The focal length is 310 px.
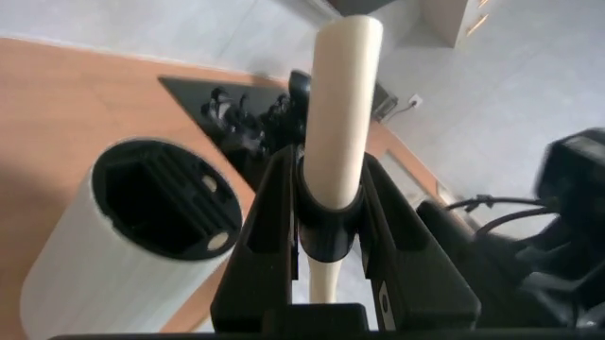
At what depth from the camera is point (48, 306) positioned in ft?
0.857

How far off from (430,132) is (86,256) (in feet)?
6.797

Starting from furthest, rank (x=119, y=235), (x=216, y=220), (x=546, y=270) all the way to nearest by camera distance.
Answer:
1. (x=216, y=220)
2. (x=119, y=235)
3. (x=546, y=270)

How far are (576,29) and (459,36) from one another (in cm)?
61.9

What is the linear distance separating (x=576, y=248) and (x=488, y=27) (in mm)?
2070

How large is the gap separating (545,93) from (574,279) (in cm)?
206.0

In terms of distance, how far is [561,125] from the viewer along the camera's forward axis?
1710mm

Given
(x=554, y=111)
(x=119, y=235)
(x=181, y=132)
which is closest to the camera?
(x=119, y=235)

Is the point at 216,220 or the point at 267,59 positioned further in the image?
the point at 267,59

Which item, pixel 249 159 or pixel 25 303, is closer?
pixel 25 303

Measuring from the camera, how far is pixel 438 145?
1.992m

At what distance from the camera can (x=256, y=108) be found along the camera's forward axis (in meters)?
1.012

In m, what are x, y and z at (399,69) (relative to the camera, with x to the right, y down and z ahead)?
(0.654, -0.690, 2.008)

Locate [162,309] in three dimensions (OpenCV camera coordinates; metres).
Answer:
(-0.118, 0.116, 0.261)

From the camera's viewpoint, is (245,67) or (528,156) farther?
(528,156)

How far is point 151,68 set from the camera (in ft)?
2.515

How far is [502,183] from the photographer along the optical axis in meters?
1.881

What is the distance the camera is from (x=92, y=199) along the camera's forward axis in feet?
0.688

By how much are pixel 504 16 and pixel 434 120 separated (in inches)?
26.78

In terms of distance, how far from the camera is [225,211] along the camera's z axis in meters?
0.274

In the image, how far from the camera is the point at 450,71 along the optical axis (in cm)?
188.9

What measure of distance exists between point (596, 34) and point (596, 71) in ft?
0.618

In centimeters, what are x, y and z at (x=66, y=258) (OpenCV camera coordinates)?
(-18.1, 6.6, 23.6)
